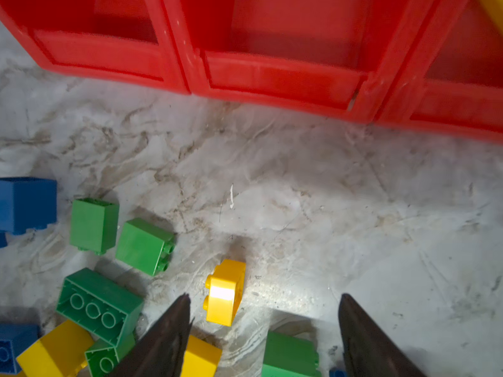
To approach the blue brick at (x=19, y=204) from its side facing toward the gripper, should you come in from the right or left, in the camera's view?

Right

To guard the blue brick at (x=19, y=204) against a sideways collision with the long green brick at (x=98, y=306), on which side of the blue brick at (x=19, y=204) should a bumper go, left or right?

Right

To stop the long green brick at (x=98, y=306) from being pushed sideways into the small yellow brick at (x=225, y=293), which side of the long green brick at (x=98, y=306) should a stopper go on, left or right, as the camera sees it?

Right

